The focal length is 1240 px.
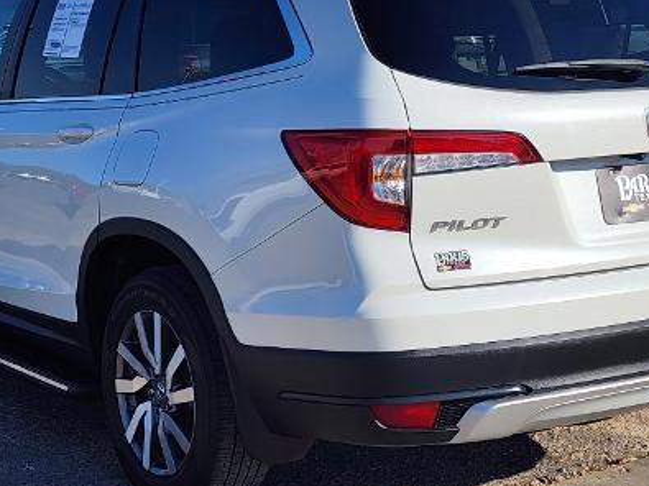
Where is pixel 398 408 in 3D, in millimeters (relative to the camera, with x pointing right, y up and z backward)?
(192, -429, -3226)

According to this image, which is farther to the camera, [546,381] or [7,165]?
[7,165]

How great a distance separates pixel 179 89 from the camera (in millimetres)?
3832

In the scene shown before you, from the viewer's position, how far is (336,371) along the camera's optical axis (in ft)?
10.6

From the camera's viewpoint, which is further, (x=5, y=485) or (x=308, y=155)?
(x=5, y=485)

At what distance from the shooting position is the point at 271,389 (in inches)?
133

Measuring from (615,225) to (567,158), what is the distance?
0.83 ft

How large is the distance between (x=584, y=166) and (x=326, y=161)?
2.38 feet

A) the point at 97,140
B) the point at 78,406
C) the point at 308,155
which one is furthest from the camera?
the point at 78,406

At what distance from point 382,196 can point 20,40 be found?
2.25m

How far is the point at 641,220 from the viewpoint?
11.4ft

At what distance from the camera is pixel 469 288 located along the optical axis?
3.22 meters

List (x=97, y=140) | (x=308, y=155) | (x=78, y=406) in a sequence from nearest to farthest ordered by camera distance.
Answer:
(x=308, y=155) → (x=97, y=140) → (x=78, y=406)

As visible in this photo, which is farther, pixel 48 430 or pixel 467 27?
pixel 48 430

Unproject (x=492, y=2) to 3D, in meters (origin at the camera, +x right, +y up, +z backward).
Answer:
(0.47, 0.68, -3.47)

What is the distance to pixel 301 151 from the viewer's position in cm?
329

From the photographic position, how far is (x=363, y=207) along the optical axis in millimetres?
3165

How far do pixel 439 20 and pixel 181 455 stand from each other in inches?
61.3

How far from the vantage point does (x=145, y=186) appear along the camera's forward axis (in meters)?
3.77

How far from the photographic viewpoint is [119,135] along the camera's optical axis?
3981 mm

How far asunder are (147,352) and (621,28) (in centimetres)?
177

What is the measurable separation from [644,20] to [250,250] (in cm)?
143

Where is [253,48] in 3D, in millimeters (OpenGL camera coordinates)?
(-210, 577, -3659)
